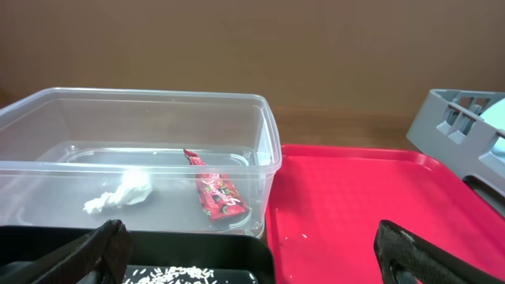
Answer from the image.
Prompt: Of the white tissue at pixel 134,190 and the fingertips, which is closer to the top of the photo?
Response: the white tissue at pixel 134,190

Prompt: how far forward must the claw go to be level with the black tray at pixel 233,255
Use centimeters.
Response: 10.7 cm

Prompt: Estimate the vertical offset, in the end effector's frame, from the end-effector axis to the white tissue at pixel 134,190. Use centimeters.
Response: down: 11.5 cm

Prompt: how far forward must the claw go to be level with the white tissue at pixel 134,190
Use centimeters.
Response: 18.0 cm

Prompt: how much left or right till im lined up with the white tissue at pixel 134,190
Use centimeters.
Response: left: 14.2 cm

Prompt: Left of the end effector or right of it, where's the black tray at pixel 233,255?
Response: left

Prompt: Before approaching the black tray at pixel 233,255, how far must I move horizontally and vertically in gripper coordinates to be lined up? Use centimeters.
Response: left: 1.8 cm and down: 13.9 cm

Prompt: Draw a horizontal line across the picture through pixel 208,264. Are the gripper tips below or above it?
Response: above

